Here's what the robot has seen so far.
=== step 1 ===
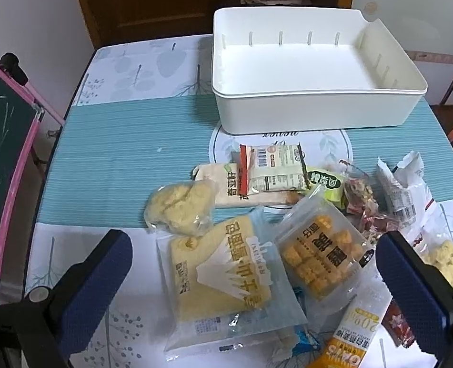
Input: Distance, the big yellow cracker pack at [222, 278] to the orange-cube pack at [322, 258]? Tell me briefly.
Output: About 10.2 centimetres, straight-line.
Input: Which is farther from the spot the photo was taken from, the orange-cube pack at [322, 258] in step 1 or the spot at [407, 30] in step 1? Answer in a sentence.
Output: The spot at [407, 30] in step 1 is deeper.
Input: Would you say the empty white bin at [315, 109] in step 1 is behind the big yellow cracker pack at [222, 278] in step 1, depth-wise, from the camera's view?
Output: Yes
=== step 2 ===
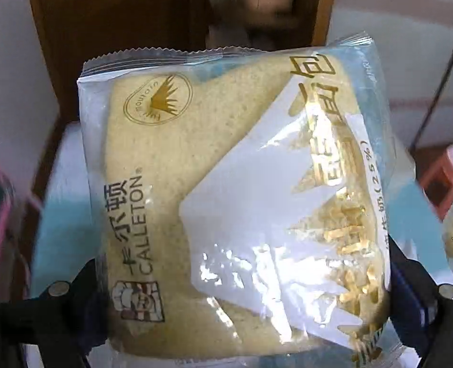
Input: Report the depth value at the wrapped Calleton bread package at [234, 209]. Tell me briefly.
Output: Somewhere near 7.7 centimetres.
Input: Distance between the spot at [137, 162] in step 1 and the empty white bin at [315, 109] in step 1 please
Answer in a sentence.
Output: It comes to 26.0 centimetres.
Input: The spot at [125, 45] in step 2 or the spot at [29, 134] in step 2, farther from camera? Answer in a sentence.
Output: The farther one is the spot at [125, 45] in step 2.
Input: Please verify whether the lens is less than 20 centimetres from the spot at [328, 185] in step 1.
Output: No
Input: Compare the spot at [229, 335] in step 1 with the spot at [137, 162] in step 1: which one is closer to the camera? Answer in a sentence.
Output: That's the spot at [229, 335] in step 1.
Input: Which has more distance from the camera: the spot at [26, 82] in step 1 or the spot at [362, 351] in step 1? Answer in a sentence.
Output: I think the spot at [26, 82] in step 1.
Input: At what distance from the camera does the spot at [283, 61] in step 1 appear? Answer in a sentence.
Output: It's about 50.9 centimetres away.
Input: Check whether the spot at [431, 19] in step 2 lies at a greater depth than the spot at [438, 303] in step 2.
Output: Yes
